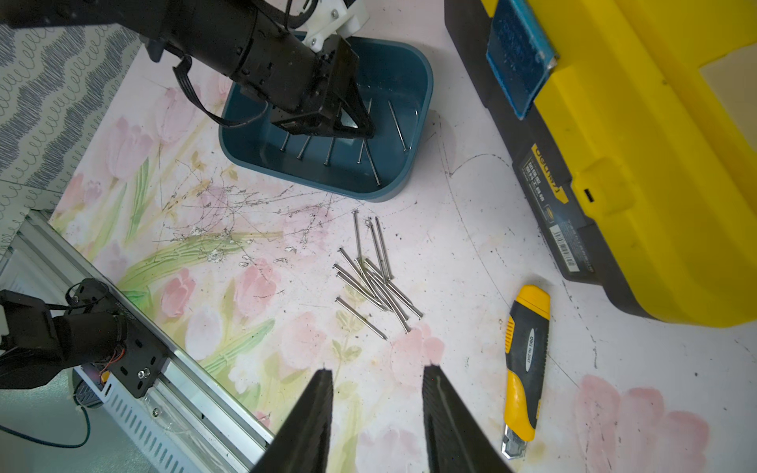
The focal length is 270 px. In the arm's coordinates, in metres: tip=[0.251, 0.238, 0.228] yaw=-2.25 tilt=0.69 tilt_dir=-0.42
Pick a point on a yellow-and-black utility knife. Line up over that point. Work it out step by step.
Yellow-and-black utility knife: pixel (526, 336)
Spot straight below the gripper: (416, 319)
Error right in the picture ≈ 0.108 m
Error up in the picture ≈ -0.009 m
Picture right, in the arm's axes = (cos(yaw), sin(yaw)) = (cos(-2.25), sin(-2.25)) = (-0.628, -0.778)
Picture up, in the arm's axes = (-sin(yaw), cos(yaw)) = (0.778, -0.628)
Move = error right × picture right + error up × picture up = 0.108 × (-0.628, -0.778) + (-0.009) × (0.778, -0.628) = (-0.075, -0.078) m
New position = tip + move = (0.251, 0.238) + (-0.075, -0.078) = (0.176, 0.160) m
Length of the move = √((-0.075)² + (-0.078)²) = 0.108 m
Lined up before moving (within 0.02 m)? 0.108 ≥ 0.02, so no
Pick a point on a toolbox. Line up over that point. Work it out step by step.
Toolbox: pixel (632, 143)
Spot straight below the gripper: (416, 319)
Error right in the picture ≈ 0.120 m
Error up in the picture ≈ 0.098 m
Picture right, in the arm's axes = (cos(yaw), sin(yaw)) = (cos(-2.25), sin(-2.25)) = (-0.628, -0.778)
Picture up, in the arm's axes = (-sin(yaw), cos(yaw)) = (0.778, -0.628)
Move = error right × picture right + error up × picture up = 0.120 × (-0.628, -0.778) + 0.098 × (0.778, -0.628) = (0.001, -0.155) m
New position = tip + move = (0.251, 0.238) + (0.001, -0.155) = (0.252, 0.083) m
Length of the move = √(0.001² + (-0.155)²) = 0.155 m
Lined up before moving (within 0.02 m)? 0.155 ≥ 0.02, so no
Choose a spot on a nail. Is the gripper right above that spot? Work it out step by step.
Nail: pixel (340, 301)
Spot straight below the gripper: (416, 319)
Error right in the picture ≈ -0.091 m
Error up in the picture ≈ 0.018 m
Picture right, in the arm's axes = (cos(yaw), sin(yaw)) = (cos(-2.25), sin(-2.25)) = (-0.628, -0.778)
Picture up, in the arm's axes = (-sin(yaw), cos(yaw)) = (0.778, -0.628)
Move = error right × picture right + error up × picture up = -0.091 × (-0.628, -0.778) + 0.018 × (0.778, -0.628) = (0.071, 0.059) m
New position = tip + move = (0.251, 0.238) + (0.071, 0.059) = (0.322, 0.297) m
Length of the move = √(0.071² + 0.059²) = 0.092 m
Lined up (within 0.02 m)? 0.092 ≥ 0.02, so no
